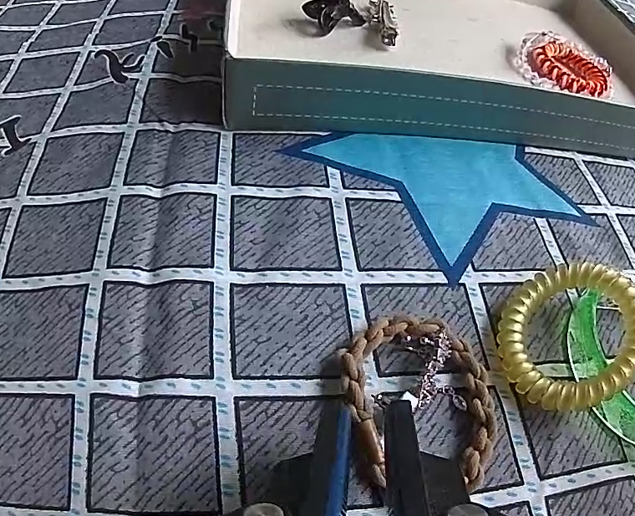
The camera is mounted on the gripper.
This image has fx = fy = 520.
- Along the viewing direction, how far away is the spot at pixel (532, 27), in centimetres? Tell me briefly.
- About 34.2cm.
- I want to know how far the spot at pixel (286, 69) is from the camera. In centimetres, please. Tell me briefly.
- The spot at pixel (286, 69) sits about 19.4cm away.
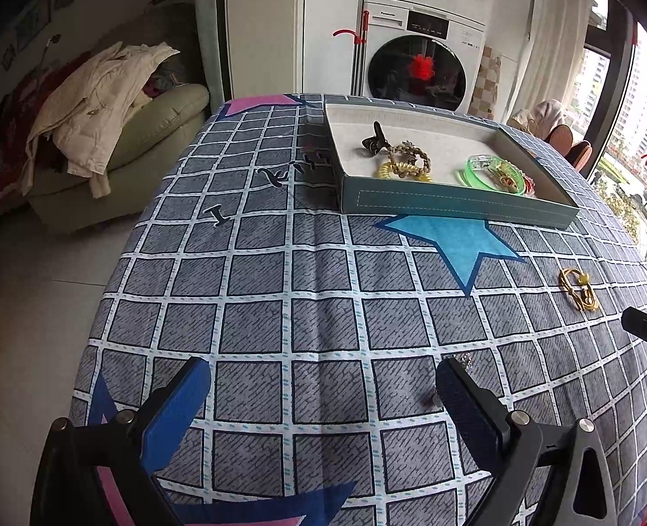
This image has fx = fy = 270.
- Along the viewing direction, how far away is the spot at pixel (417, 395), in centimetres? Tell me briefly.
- About 12.7cm.
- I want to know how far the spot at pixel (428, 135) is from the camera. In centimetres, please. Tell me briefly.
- The spot at pixel (428, 135) sits about 34.3cm away.
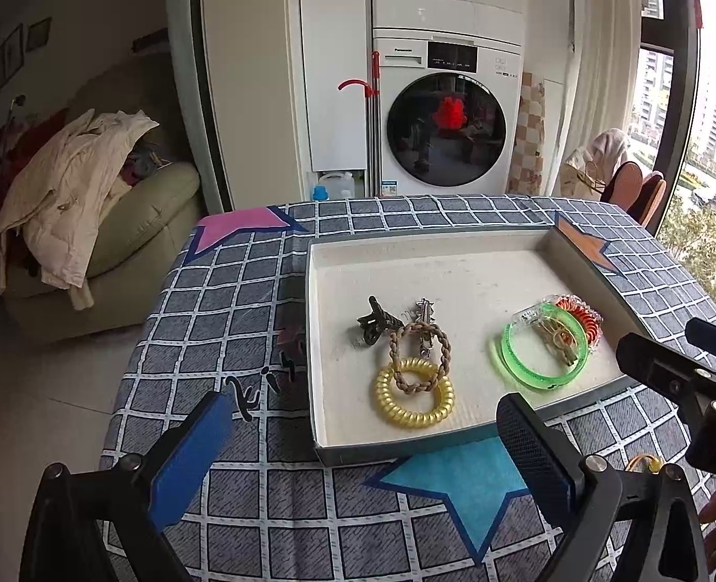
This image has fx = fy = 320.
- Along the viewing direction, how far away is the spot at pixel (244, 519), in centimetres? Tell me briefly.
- About 15.3cm.
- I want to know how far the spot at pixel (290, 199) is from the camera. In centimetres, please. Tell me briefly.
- The spot at pixel (290, 199) sits about 105.5cm away.
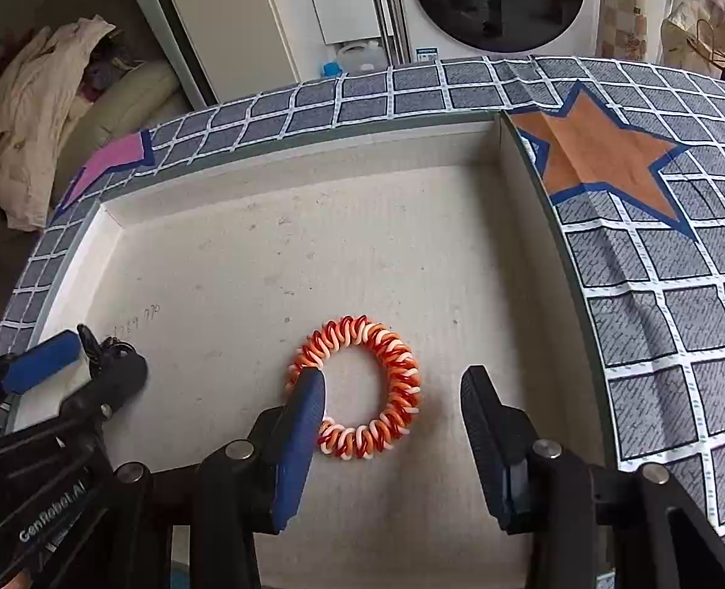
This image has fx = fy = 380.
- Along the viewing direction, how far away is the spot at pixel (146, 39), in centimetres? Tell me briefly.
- About 81.4cm.
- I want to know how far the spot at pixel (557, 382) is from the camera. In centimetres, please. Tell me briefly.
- The spot at pixel (557, 382) sits about 12.7cm away.
